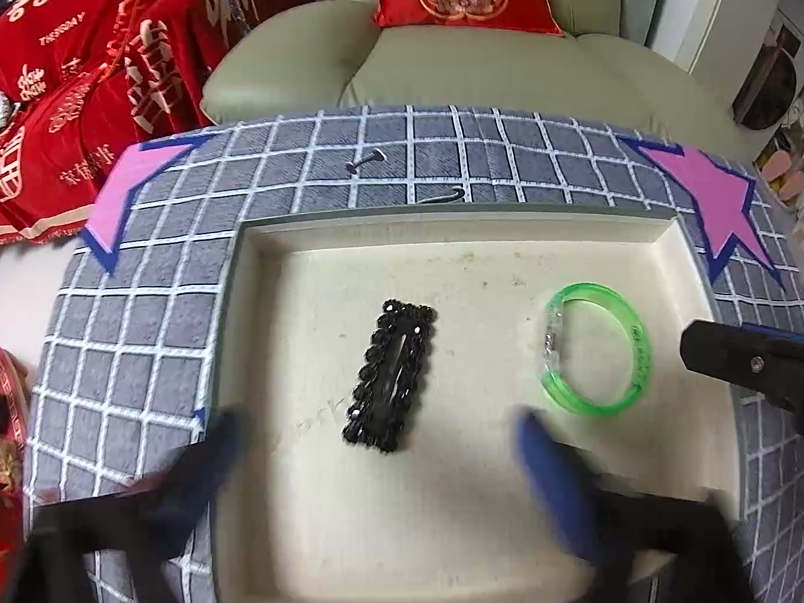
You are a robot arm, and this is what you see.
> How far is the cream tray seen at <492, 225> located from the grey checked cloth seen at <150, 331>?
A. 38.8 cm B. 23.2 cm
B
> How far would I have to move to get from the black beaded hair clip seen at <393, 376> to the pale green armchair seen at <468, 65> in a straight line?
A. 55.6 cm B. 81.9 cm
A
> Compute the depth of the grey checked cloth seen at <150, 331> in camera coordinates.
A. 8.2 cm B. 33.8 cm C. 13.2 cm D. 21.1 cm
D
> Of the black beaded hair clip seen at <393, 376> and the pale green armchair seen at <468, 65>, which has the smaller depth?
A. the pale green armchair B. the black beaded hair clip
B
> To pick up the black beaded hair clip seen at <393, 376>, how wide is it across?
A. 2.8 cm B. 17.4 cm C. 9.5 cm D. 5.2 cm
A
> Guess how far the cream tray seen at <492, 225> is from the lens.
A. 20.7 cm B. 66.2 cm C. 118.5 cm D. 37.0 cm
A
